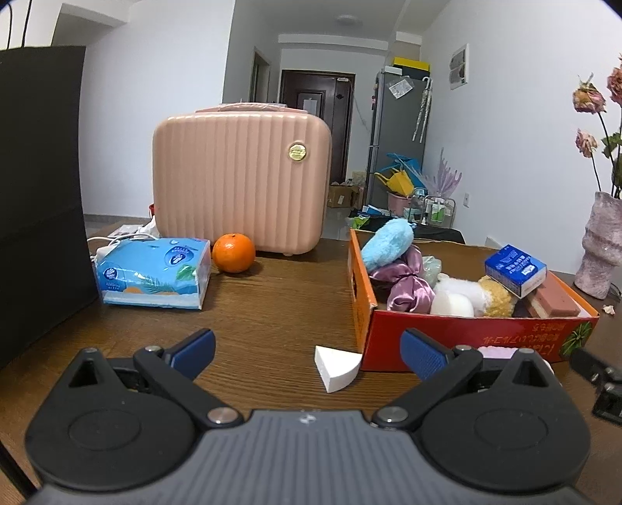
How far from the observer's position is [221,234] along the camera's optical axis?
0.47 metres

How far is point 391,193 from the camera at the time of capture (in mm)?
2687

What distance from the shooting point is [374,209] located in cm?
287.3

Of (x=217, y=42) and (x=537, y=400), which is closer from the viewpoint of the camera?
(x=537, y=400)

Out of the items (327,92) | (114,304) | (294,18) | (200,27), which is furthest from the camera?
(327,92)

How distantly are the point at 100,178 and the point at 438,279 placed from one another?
11.860 feet

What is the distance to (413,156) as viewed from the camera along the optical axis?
9.083ft

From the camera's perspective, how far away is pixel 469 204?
167.7 cm

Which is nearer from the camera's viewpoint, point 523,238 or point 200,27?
point 523,238

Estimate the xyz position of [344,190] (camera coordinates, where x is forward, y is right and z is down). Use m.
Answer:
(4.153, 0.524, -1.020)

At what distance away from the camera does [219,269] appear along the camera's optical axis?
0.42 m

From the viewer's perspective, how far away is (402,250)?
0.34 metres

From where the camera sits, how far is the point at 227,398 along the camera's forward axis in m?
0.22

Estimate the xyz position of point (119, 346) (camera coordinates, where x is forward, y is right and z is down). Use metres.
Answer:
(0.246, -0.197, 0.090)

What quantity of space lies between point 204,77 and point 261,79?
1485 mm

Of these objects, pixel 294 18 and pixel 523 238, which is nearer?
pixel 523 238

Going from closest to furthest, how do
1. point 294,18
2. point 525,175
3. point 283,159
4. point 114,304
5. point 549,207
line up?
point 114,304
point 283,159
point 549,207
point 525,175
point 294,18

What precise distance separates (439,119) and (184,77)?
244.3 cm

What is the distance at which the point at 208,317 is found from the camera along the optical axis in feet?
1.04

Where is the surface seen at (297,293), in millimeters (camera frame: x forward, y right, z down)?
(388, -16, 45)

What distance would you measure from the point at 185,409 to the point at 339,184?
450.0cm

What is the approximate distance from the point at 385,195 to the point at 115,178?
2975 mm

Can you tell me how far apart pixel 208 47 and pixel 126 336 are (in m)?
2.86
